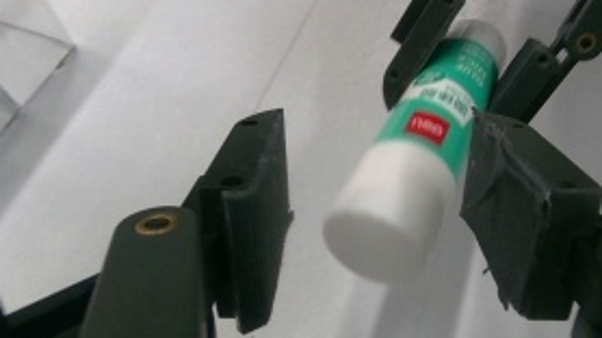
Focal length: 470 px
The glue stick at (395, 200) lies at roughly 10.4 cm from the camera.
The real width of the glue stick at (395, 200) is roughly 2.2 cm.
